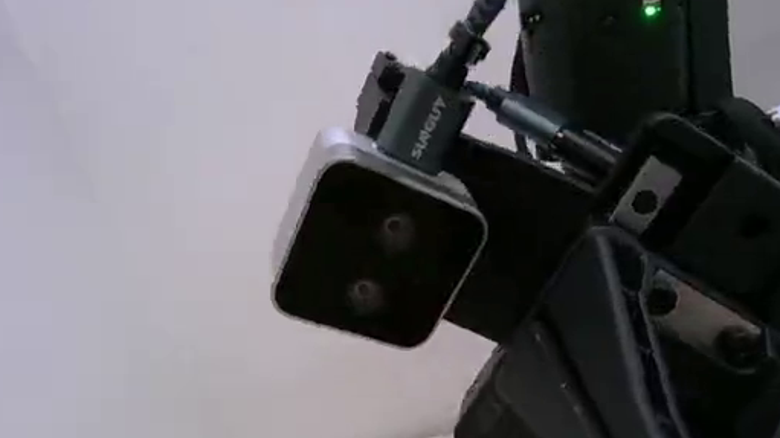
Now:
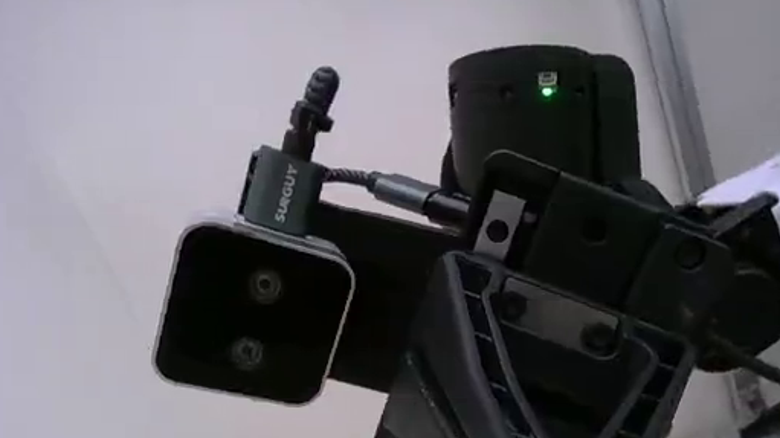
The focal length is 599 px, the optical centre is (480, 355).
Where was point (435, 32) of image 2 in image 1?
out of view
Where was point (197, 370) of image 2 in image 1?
moved
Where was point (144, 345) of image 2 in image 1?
[101, 222]
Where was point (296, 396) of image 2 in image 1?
moved
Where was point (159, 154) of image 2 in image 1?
[129, 10]
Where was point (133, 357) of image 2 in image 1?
[90, 233]
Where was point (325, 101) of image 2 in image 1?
moved
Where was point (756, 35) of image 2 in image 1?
out of view
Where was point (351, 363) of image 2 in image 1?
moved
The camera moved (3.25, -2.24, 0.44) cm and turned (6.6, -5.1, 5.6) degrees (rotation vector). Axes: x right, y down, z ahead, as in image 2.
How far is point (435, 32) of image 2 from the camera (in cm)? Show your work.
Match in image 1: out of view, so can't triangulate
Estimated depth ~ 75.3 cm
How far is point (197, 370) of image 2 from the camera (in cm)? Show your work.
Match in image 1: it moved, so can't triangulate
Estimated depth ~ 14.3 cm
